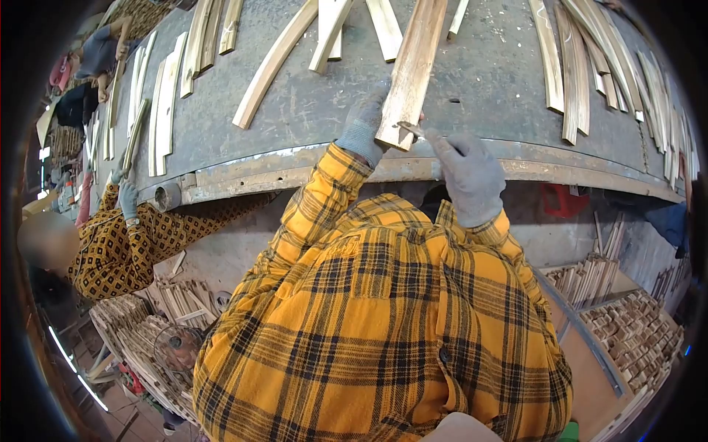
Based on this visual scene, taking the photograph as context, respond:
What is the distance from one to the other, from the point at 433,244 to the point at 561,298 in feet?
3.500

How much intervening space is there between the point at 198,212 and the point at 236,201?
0.813 feet

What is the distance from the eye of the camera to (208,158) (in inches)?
19.29

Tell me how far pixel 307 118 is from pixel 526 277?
1.669 feet

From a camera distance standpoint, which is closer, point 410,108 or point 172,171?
point 410,108

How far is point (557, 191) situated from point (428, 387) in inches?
48.62

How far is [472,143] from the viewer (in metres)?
0.223

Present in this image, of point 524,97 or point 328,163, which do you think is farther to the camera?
point 524,97

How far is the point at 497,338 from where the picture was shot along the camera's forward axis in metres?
0.147

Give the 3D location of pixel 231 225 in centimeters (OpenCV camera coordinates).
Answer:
(-97.9, -4.2, 153.2)

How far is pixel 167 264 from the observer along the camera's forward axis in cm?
179.6

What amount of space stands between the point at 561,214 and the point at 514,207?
32.2 centimetres

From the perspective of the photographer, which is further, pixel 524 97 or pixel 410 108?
pixel 524 97

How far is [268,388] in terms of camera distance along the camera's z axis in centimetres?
12.3

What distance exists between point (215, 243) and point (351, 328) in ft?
6.092

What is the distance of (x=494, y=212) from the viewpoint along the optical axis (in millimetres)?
253

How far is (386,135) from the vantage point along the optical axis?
0.257 meters

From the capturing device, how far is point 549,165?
1.174 feet

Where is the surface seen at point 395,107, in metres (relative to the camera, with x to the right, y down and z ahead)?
(0.044, -0.153, 0.249)

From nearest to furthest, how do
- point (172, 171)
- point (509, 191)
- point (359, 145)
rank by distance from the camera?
1. point (359, 145)
2. point (172, 171)
3. point (509, 191)

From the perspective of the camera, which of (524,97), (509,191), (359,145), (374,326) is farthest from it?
(509,191)

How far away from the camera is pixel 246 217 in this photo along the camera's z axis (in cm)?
149.2

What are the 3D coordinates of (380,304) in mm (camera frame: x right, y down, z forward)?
(15, 54, 161)
